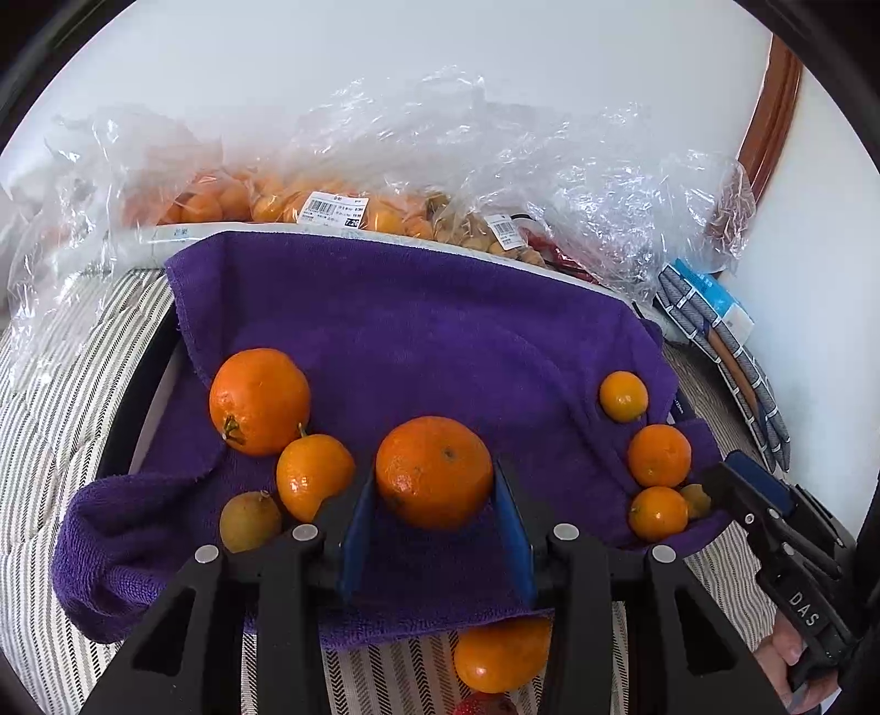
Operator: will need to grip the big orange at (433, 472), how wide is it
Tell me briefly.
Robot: About 1.5 in.
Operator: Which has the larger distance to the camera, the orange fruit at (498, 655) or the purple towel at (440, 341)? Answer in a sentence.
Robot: It's the purple towel.
